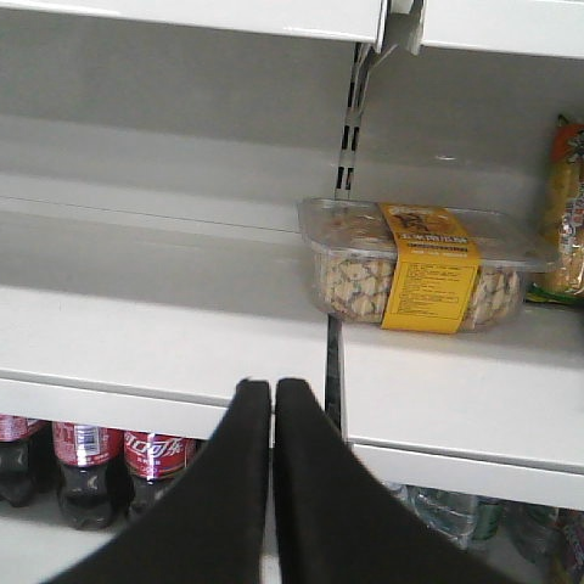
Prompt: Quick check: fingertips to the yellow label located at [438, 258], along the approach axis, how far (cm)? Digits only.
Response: 40.2

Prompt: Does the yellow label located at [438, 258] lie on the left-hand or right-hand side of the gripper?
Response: right

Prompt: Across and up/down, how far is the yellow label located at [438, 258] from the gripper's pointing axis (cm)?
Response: 15.4 to the right / 10.9 down

